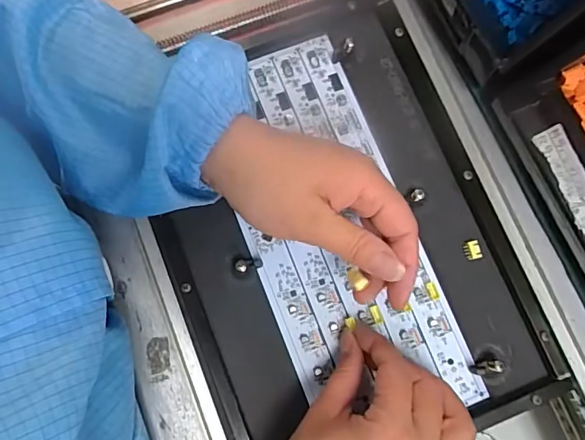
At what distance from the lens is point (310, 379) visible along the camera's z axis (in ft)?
1.086

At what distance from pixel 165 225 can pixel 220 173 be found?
0.120 m

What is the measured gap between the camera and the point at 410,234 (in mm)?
268

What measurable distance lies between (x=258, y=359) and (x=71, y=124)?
0.197 meters

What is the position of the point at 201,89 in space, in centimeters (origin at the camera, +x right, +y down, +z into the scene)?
(-4.6, -6.5, 23.8)

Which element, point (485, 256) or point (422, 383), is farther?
point (485, 256)

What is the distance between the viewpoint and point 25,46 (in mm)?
257

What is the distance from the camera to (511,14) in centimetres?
34.5

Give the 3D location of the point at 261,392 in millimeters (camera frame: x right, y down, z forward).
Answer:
(-22, 121, 333)

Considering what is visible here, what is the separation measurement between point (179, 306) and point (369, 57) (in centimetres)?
24.1

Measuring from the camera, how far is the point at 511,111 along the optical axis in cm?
32.8

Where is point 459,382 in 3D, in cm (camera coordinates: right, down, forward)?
(11.8, 11.4, 33.4)

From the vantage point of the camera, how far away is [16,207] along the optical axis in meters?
0.216

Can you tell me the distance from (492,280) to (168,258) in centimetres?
23.7

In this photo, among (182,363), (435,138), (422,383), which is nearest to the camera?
(422,383)

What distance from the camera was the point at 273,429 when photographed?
32.2 centimetres

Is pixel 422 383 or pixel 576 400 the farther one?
pixel 576 400

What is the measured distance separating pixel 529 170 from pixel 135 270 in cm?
28.7

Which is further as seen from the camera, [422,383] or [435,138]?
[435,138]

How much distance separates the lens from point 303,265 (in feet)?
1.143

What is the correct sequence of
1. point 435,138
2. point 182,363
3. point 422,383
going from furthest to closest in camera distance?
point 435,138
point 182,363
point 422,383

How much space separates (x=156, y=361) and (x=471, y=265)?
234 mm

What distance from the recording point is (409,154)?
0.367 metres
